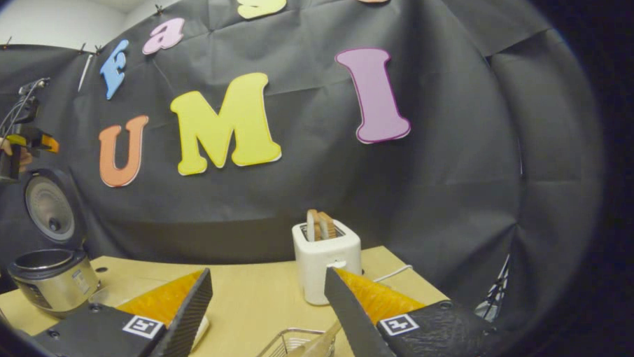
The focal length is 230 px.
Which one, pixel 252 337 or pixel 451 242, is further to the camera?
pixel 451 242

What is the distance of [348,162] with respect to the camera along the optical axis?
609 millimetres

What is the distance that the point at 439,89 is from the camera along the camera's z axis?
587mm

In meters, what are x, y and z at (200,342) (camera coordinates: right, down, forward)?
(-0.184, 0.336, 0.269)

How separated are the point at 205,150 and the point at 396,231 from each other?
644 millimetres

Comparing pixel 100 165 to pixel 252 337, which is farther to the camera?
pixel 100 165

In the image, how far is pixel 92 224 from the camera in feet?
2.12

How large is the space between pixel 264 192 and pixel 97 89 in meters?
1.04

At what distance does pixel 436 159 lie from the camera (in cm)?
61.3

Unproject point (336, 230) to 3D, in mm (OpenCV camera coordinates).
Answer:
(49, 133, 518)

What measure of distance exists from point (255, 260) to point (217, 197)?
25.6 cm

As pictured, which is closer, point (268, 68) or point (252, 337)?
point (252, 337)

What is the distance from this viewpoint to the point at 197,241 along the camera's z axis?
639 mm

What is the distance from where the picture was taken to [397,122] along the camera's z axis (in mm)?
588

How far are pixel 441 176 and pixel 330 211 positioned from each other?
356mm

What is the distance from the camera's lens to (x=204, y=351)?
24.5 centimetres

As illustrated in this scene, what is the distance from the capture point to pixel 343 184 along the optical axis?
62.0cm

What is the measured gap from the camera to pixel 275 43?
0.62m

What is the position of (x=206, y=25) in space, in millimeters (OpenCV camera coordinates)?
(-371, -690, 634)

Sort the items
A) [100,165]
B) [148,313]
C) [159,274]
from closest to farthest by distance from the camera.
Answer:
[148,313] → [159,274] → [100,165]

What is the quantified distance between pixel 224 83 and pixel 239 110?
5.03 inches

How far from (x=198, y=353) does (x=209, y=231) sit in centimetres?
45.2

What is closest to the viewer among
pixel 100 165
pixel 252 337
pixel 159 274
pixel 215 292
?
pixel 252 337
